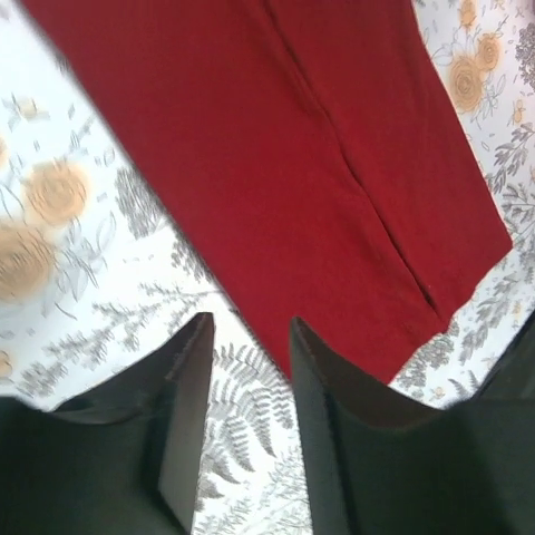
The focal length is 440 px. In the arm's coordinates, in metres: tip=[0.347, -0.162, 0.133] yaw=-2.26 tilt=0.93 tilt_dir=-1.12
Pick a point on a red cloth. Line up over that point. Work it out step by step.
Red cloth: pixel (291, 128)
Spot straight below the gripper: (151, 292)
Offset right in the image ≈ 0.087 m
Offset up in the image ≈ 0.102 m
Image right, in the arm's axes = (cos(yaw), sin(yaw)) = (cos(-2.26), sin(-2.26)) = (-0.636, -0.772)
Image up, in the arm's axes = (-sin(yaw), cos(yaw)) = (0.772, -0.636)
Move = offset right * image right + offset up * image up = 0.087 * (-0.636, -0.772) + 0.102 * (0.772, -0.636) = (0.023, -0.132) m
New position = tip + move = (0.347, -0.162) + (0.023, -0.132) = (0.370, -0.294) m
Length of the move = sqrt(0.023^2 + (-0.132)^2) = 0.134 m
Lined up to begin with (within 0.02 m)? 0.134 >= 0.02, so no
